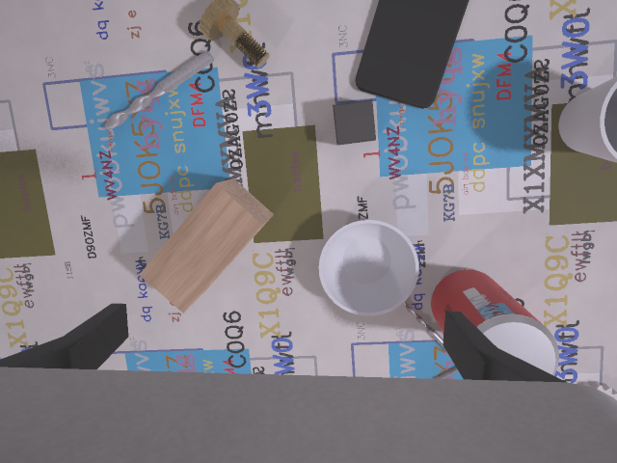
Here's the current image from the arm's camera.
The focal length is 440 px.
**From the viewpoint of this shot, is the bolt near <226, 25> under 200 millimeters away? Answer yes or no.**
no

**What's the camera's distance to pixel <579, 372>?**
424 millimeters

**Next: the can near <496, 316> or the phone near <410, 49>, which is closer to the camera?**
the can

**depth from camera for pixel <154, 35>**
399 millimeters

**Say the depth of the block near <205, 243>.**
372 millimeters

